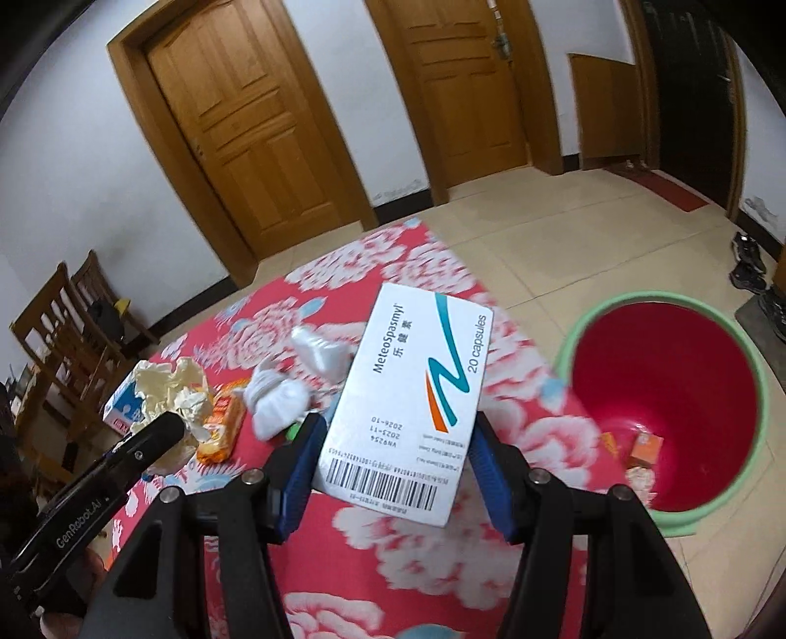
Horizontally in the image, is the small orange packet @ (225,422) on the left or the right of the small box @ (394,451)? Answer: Left
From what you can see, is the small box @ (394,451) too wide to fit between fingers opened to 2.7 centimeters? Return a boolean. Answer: True
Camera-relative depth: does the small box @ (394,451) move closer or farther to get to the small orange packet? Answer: Farther
